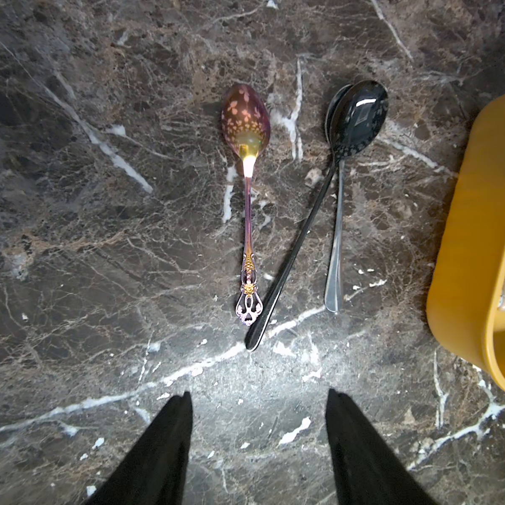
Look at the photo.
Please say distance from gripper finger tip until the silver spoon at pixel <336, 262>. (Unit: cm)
15.8 cm away.

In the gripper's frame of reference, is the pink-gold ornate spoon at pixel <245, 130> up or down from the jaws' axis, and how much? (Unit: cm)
It's 6.6 cm up in the gripper's frame.

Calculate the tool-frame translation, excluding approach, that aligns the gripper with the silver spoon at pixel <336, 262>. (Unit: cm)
The gripper should go 6.8 cm right and 2.9 cm down.

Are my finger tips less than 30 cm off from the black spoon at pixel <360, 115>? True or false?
True

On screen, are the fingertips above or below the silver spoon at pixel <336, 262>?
The fingertips appear below the silver spoon at pixel <336, 262> in the 2D image.

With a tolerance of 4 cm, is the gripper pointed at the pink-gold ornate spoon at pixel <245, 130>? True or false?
False

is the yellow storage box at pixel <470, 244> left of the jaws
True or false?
False

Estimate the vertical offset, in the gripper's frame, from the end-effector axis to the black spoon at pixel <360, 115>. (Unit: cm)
For the arm to point straight at the black spoon at pixel <360, 115>, its up/down shift in the gripper frame is 7.4 cm up.

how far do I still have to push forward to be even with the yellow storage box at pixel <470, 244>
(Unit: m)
Approx. 0.136 m.

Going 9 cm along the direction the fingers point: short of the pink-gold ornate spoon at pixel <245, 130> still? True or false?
True

